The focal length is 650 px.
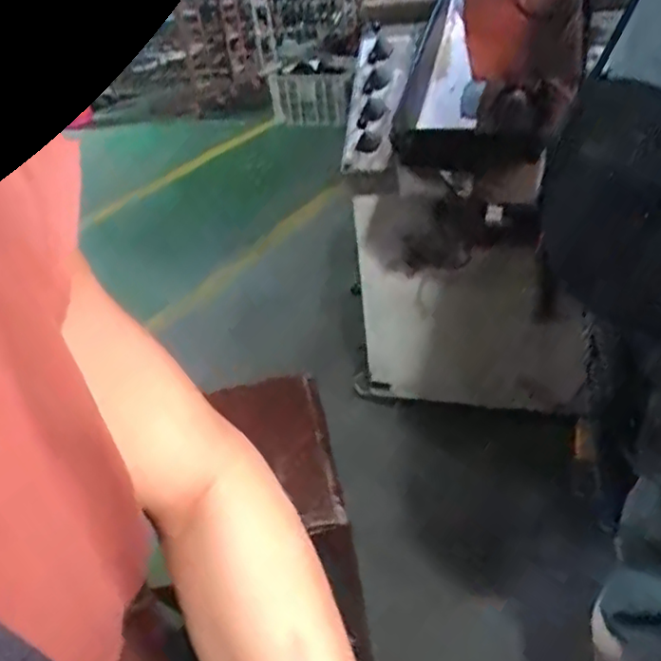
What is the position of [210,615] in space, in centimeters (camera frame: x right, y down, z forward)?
(-6.3, 15.0, 34.4)

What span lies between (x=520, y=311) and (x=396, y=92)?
1.564 ft

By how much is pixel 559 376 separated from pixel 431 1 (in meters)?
0.738

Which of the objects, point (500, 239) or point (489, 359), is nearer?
point (500, 239)

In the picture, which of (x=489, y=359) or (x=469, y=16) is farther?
(x=489, y=359)

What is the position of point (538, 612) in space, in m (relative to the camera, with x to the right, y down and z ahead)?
(0.432, 0.584, 1.358)

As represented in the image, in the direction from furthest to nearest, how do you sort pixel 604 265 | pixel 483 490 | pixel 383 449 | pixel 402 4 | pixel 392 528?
pixel 383 449, pixel 392 528, pixel 483 490, pixel 402 4, pixel 604 265

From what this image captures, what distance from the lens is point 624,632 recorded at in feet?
2.440

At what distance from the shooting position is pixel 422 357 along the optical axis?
1489 mm

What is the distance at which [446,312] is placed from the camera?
1367mm

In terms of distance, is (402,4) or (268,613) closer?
(268,613)

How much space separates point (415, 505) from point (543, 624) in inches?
15.44

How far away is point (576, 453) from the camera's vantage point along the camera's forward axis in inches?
47.34

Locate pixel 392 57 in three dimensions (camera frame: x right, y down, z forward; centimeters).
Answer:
(12.4, -54.6, 131.0)

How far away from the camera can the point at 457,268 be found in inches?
51.00

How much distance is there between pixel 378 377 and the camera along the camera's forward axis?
1601mm

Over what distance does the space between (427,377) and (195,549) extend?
1.188 metres

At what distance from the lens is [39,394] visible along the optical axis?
265 millimetres

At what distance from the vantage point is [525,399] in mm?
1294

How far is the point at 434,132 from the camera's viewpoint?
1218 mm

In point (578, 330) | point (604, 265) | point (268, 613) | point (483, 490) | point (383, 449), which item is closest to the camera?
point (268, 613)

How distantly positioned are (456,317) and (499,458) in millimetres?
318

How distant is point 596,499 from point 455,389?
376mm
